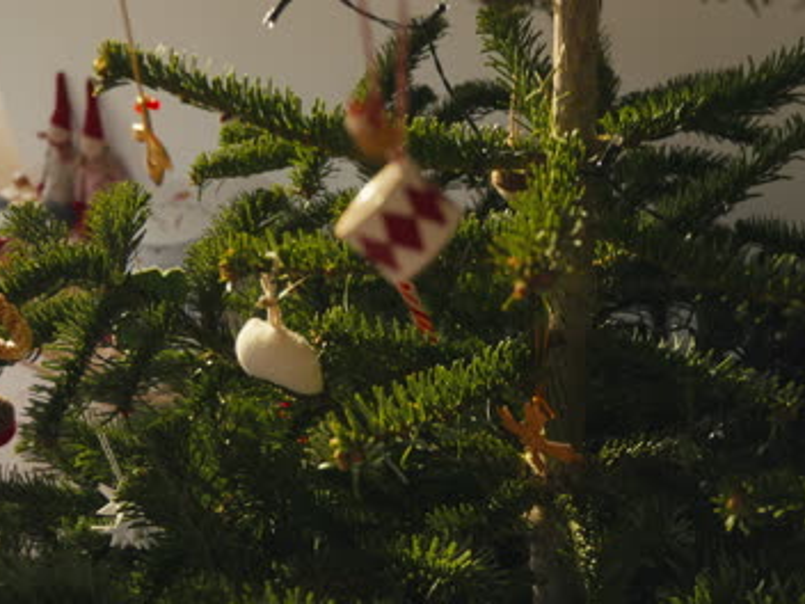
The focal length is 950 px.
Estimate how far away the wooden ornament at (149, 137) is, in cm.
50.8
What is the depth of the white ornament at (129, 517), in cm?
46.7
